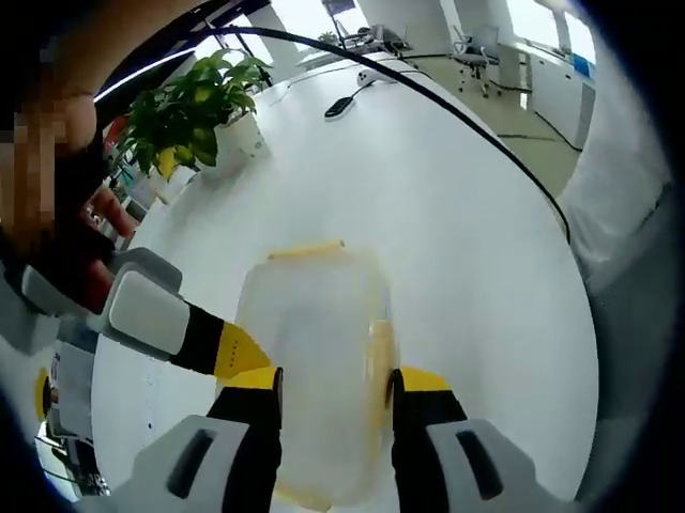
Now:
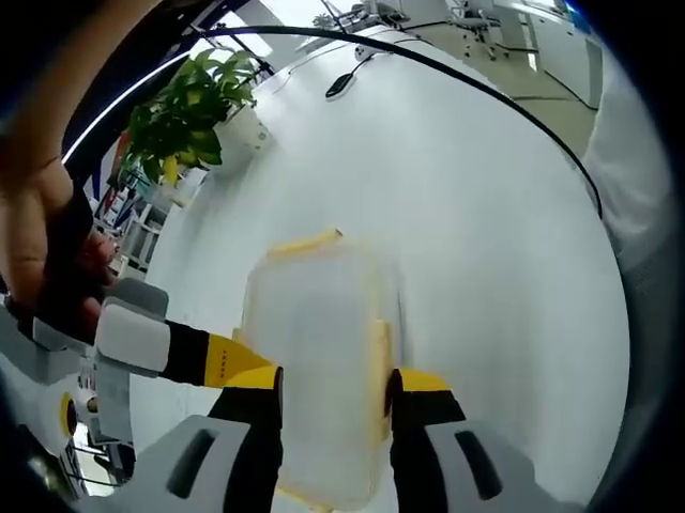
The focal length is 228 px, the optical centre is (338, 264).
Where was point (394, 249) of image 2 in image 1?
[384, 265]
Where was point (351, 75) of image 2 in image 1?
[351, 99]
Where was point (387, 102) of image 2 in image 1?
[385, 129]
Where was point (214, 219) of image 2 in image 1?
[200, 220]
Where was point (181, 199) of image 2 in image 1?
[165, 196]
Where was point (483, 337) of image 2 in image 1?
[465, 345]
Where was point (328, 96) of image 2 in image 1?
[327, 116]
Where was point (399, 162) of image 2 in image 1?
[393, 187]
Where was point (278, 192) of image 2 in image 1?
[271, 202]
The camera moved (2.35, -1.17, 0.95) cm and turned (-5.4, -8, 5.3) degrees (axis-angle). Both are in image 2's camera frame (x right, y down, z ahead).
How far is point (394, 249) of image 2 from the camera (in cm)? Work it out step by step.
In image 1: (384, 265)
Lens distortion: small
With the camera's turn undone = (384, 265) rotated by (5.4, 8, -5.3) degrees = (417, 237)
Shift in x = 417 - 394 = 23 px
Pixels from centre = 417 - 338 = 79 px
Depth = (focal length × move right - pixels from centre × move ahead) / shift = (228 × 2.35 - 79 × 0.95) / 23 = (535.8 - 75.05) / 23 = 460.75 / 23 = 20.0 cm
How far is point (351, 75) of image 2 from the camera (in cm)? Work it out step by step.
In image 1: (351, 99)
Lens distortion: too large to triangulate
Depth ≈ 40.2 cm
